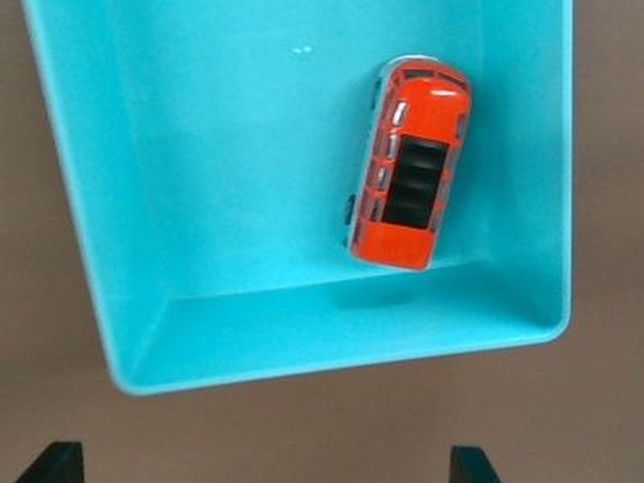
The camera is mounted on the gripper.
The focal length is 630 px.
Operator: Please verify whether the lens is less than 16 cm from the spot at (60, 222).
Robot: No
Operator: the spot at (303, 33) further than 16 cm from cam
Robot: Yes
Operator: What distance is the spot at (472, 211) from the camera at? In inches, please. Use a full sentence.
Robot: The distance between the lens and the spot at (472, 211) is 15.8 in.
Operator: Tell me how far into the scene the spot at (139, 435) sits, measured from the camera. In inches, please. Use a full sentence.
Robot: The z-distance from the camera to the spot at (139, 435) is 17.3 in.
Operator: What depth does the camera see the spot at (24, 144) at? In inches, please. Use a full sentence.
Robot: The estimated depth of the spot at (24, 144) from the camera is 14.7 in.
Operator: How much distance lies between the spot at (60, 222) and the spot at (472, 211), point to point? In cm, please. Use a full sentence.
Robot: The direct distance between the spot at (60, 222) and the spot at (472, 211) works out to 26.2 cm.
